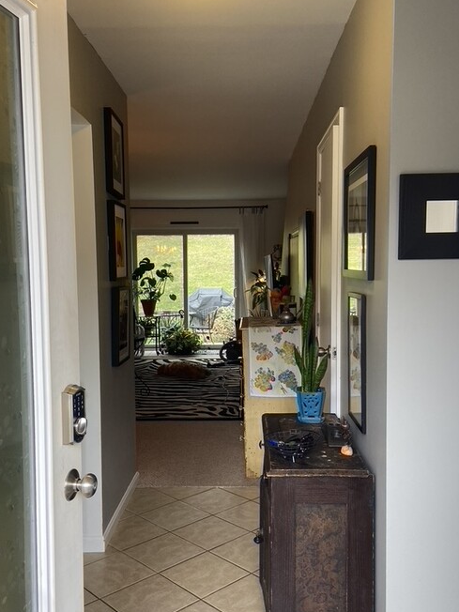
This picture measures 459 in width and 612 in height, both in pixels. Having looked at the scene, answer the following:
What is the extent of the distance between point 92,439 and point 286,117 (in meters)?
2.60

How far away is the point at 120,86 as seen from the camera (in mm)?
3351

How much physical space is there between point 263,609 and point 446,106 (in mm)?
1998

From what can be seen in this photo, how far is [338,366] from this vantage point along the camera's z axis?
9.33ft

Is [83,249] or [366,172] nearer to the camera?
[366,172]

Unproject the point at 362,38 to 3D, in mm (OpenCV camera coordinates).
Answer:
(495, -990, 2208)

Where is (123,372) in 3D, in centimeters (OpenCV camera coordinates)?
(-61, 38, 338)

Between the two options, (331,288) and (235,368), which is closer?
(331,288)

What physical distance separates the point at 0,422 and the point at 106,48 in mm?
2165

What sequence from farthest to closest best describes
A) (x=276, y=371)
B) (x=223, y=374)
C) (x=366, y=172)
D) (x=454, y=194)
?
(x=223, y=374) → (x=276, y=371) → (x=366, y=172) → (x=454, y=194)

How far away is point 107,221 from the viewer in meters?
3.02

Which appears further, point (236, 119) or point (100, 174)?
point (236, 119)

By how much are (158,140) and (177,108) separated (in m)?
0.96

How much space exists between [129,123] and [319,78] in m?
1.54

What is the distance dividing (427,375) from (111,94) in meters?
2.27

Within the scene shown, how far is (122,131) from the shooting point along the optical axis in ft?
11.2

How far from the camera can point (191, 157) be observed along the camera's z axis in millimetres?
5565

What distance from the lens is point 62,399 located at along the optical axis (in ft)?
4.17

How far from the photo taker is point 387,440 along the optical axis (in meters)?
1.81

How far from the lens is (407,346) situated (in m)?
1.79

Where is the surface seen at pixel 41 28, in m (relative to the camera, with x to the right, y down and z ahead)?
(-0.39, -0.57, 1.24)

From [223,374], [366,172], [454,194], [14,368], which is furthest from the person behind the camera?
[223,374]

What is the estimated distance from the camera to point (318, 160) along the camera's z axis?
353 centimetres
